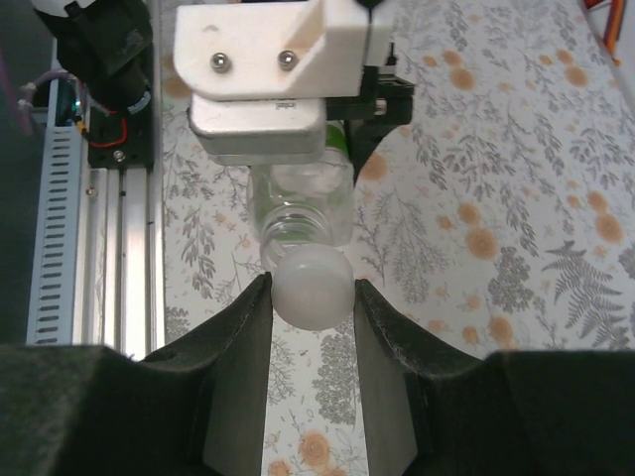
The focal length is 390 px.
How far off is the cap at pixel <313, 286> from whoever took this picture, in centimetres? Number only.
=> 13.9
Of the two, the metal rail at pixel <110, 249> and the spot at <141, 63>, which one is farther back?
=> spot at <141, 63>
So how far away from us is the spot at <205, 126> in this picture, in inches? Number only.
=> 4.6
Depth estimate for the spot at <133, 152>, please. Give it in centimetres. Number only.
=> 45.1
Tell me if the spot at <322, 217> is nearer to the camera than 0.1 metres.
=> Nope.
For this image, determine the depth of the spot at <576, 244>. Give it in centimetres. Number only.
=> 51.1
